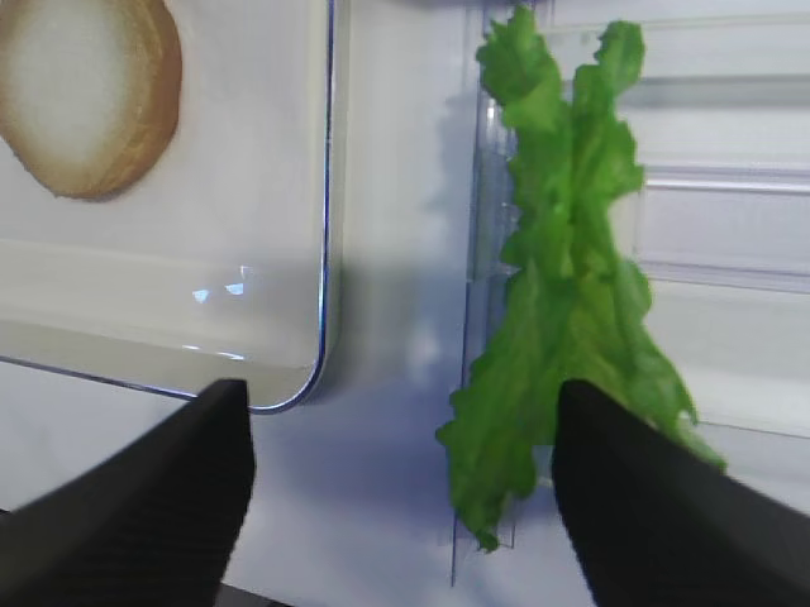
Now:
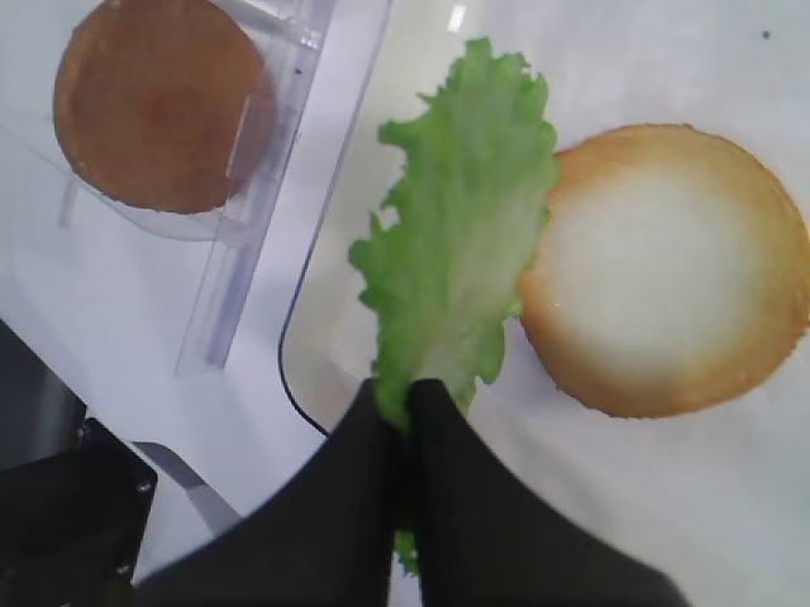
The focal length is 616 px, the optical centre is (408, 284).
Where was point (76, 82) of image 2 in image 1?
out of view
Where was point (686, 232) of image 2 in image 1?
[72, 24]
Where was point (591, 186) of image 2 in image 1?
[14, 25]
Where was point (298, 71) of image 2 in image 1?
out of view
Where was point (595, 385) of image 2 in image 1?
[69, 174]
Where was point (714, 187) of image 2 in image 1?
out of view
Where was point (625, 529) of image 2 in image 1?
[164, 293]
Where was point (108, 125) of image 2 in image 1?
out of view
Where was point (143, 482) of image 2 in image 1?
out of view
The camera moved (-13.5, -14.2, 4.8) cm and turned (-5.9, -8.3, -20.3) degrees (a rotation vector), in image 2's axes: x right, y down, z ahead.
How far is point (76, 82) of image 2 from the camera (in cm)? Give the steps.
In image 1: out of view, so can't triangulate
Depth ≈ 24.2 cm
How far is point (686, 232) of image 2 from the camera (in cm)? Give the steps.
In image 1: (72, 24)
Lens distortion: small
With the camera's turn undone = (72, 24) rotated by (5.9, 8.3, 20.3) degrees = (282, -124)
Disparity in x = 282 − 686 = -404 px
Pixels from centre = 282 − 408 = -126 px
Depth = (focal length × move right − pixels from centre × move ahead) ÷ disparity = (616 × (-13.5) − (-126) × 4.8) ÷ (-404) = (-8316 − (-604.8)) ÷ (-404) = -7711.2 ÷ (-404) = 19.1 cm
